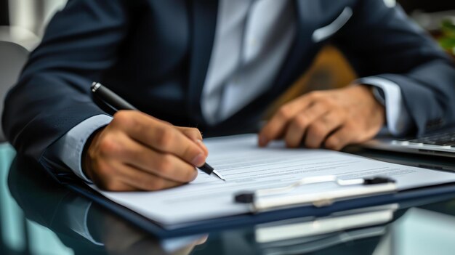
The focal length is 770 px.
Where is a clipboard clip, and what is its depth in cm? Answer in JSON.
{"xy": [315, 198], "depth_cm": 52.5}
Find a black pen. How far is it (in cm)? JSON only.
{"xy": [126, 105], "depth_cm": 61.9}
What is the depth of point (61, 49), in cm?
85.8
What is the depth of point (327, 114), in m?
0.819
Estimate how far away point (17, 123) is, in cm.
72.6
